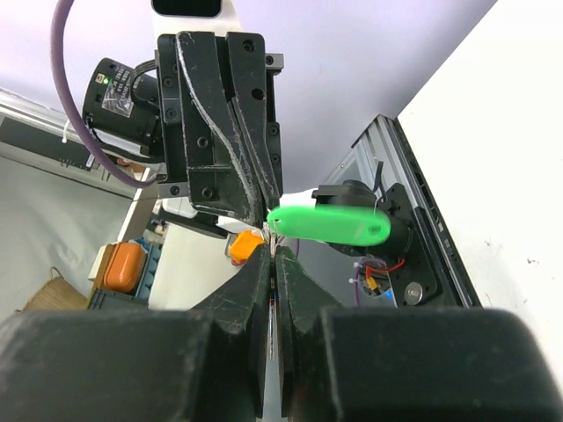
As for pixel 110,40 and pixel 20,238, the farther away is pixel 20,238.
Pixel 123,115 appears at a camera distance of 25.8cm.
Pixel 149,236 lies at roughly 285.9cm from the camera.
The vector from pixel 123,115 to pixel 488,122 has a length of 42.4cm.
